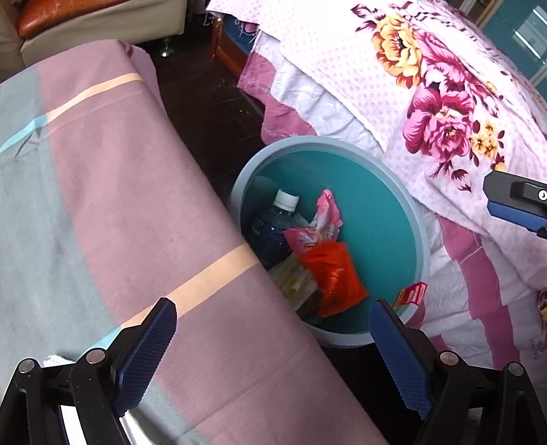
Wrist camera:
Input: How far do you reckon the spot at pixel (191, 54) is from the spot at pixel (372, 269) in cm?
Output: 115.4 centimeters
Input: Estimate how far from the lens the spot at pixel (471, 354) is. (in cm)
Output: 36.6 centimeters
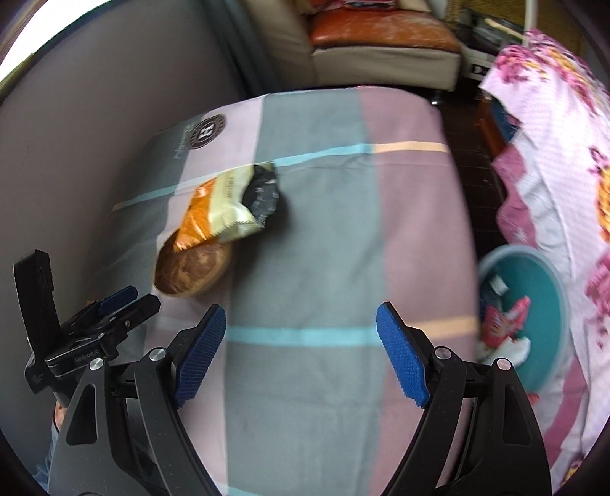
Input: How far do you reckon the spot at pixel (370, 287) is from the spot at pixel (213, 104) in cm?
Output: 92.3 centimeters
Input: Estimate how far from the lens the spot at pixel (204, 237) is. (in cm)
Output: 19.9 centimeters
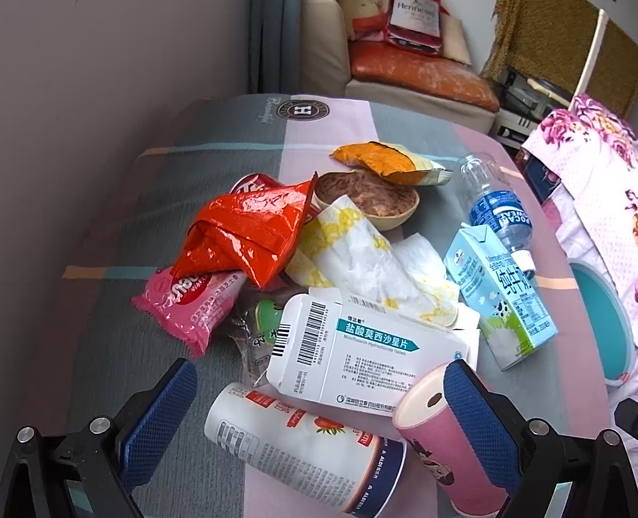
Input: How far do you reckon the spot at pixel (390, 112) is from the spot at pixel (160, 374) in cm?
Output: 49.1 centimeters
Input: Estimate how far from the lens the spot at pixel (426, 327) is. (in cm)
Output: 19.7 centimeters
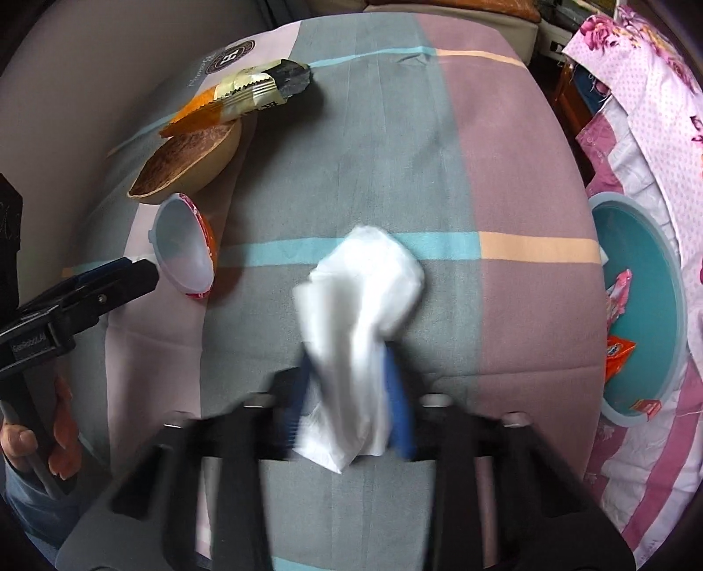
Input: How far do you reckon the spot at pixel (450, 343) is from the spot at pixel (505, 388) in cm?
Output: 3.8 centimeters
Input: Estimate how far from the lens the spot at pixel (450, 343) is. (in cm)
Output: 12.1 centimeters
